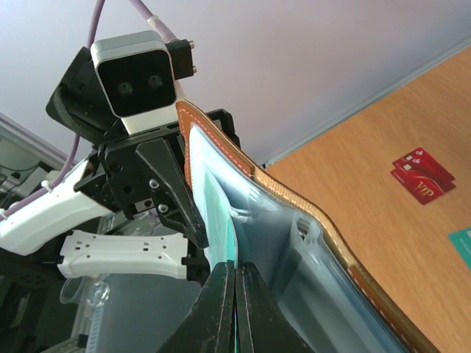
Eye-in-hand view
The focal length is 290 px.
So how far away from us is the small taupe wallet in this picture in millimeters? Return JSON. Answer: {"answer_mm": 83}
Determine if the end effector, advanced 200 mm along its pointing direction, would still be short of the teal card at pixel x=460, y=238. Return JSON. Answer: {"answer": true}
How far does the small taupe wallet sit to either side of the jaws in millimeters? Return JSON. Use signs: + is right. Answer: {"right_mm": 27}
